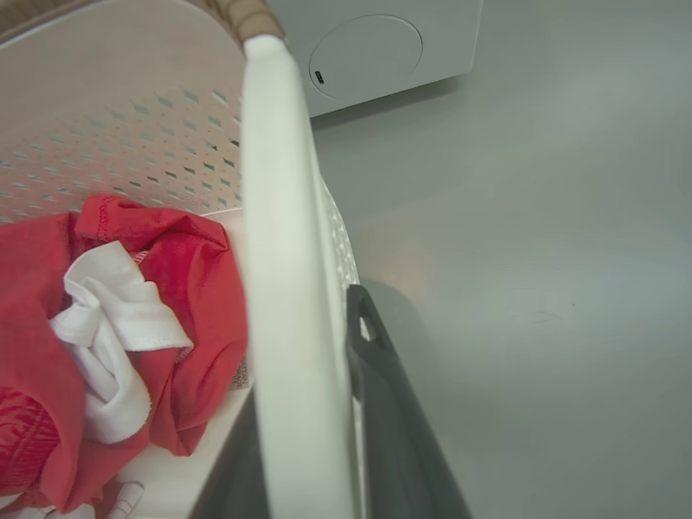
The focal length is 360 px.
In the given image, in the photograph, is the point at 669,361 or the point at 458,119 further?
the point at 458,119

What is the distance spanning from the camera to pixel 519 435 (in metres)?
0.192

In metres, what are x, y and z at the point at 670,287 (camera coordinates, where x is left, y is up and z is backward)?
(-0.173, -0.015, -0.184)

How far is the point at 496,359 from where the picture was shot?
20.4cm

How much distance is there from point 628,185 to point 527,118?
0.228 feet

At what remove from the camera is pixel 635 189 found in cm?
19.7

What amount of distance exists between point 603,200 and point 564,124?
52 mm

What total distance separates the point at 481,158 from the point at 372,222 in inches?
3.13

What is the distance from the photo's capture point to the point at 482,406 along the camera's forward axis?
0.202 metres

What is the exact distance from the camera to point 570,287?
198 millimetres

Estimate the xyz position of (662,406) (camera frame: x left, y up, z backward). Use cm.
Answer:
(-16.7, -7.7, -17.5)

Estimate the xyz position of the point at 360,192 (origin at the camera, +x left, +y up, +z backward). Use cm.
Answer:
(-1.0, 4.7, -25.2)

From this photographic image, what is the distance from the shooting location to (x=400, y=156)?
24.8 cm

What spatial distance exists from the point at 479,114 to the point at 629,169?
3.60 inches

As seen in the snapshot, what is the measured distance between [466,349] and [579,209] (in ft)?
0.339

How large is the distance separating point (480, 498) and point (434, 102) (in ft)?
0.817

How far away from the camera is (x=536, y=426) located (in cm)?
19.1

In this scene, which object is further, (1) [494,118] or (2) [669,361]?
(1) [494,118]

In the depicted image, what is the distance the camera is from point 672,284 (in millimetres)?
184

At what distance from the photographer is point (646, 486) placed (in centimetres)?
16.8
